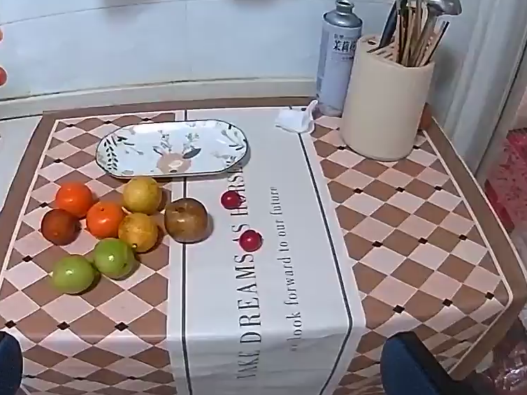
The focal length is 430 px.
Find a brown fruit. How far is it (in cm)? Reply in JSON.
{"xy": [186, 217], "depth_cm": 62.4}
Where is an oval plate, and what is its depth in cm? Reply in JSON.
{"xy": [170, 147], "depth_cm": 80.8}
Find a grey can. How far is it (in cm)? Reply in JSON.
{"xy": [342, 27], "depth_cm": 73.1}
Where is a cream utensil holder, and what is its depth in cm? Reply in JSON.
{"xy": [384, 100], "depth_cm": 68.4}
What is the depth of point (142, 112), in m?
0.910
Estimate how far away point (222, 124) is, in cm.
82.1
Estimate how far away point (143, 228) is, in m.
0.622
